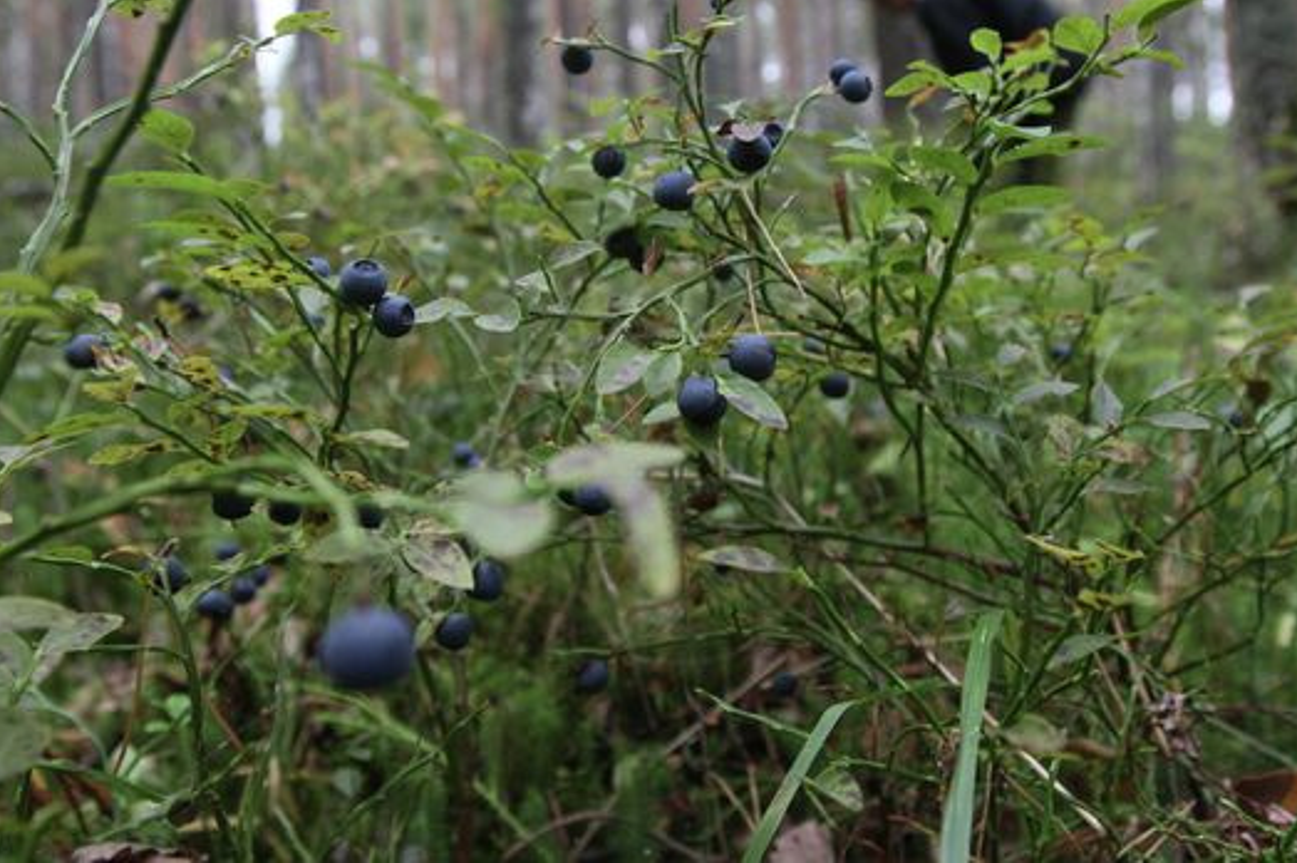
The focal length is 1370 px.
Between the green leaf at pixel (187,184) and the ripe blueberry at pixel (368,648), which is further from where the shot was taken? The green leaf.
